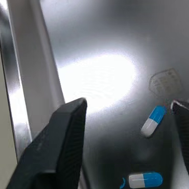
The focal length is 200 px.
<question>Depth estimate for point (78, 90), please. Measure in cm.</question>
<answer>It's 14.2 cm away.</answer>
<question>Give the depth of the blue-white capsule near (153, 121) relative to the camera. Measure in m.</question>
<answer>The camera is 0.125 m from the blue-white capsule near (153, 121).</answer>
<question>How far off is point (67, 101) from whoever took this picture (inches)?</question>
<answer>Roughly 5.5 in.</answer>
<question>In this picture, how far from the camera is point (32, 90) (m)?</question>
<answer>0.132 m or so.</answer>
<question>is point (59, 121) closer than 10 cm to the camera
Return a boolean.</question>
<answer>True</answer>
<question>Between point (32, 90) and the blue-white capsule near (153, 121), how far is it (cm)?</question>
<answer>I'd say 8.0 cm.</answer>
